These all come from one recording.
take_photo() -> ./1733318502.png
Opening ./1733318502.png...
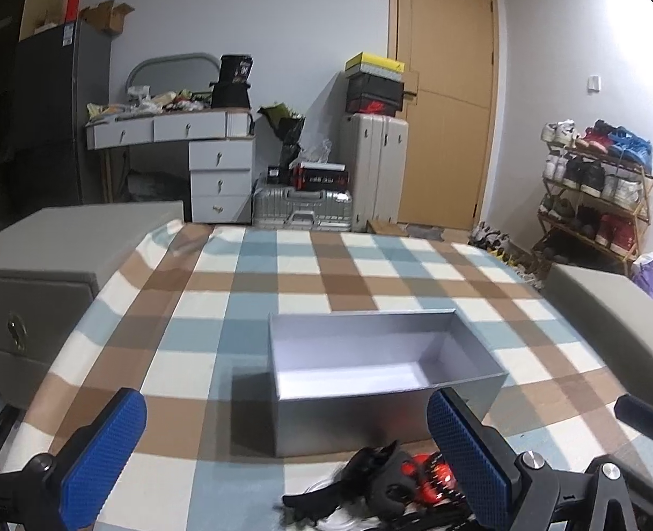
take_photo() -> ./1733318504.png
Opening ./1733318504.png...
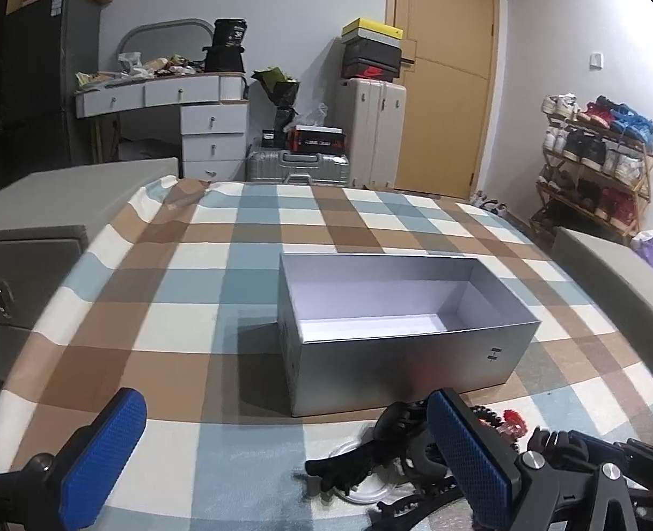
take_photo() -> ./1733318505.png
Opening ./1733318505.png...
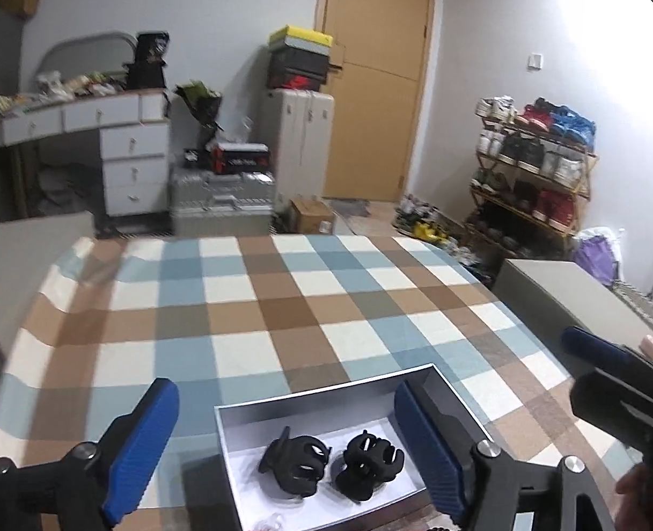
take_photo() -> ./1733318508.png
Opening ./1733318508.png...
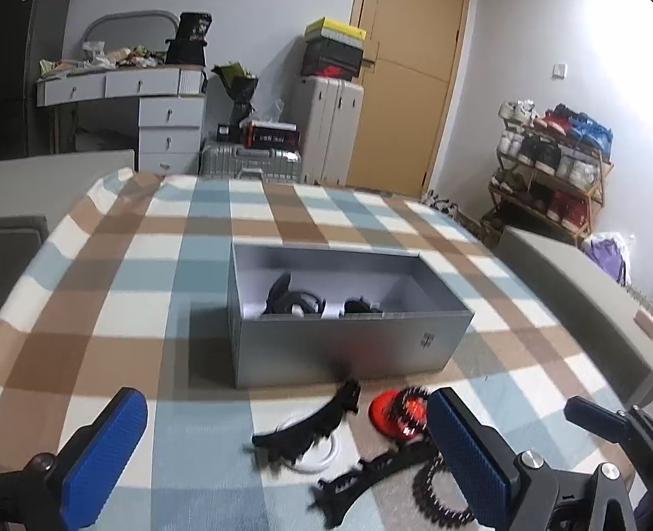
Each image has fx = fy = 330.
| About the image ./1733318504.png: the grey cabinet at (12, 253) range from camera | 297mm |
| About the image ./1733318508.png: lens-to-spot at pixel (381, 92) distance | 2131mm |
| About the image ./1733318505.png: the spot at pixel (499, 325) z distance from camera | 461mm |
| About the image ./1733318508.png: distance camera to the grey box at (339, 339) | 212mm |
